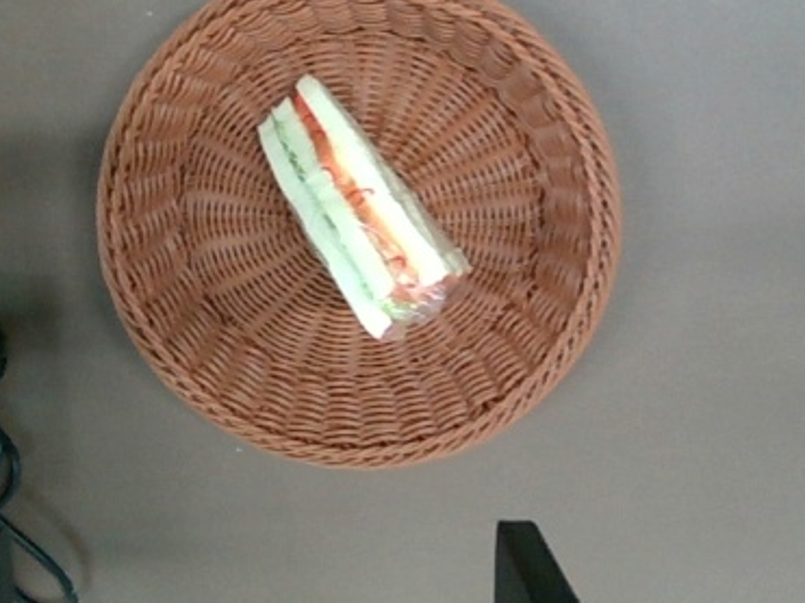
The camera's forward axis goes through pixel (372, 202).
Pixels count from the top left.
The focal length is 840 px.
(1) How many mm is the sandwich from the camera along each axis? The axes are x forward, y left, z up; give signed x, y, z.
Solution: (424, 6, -3)
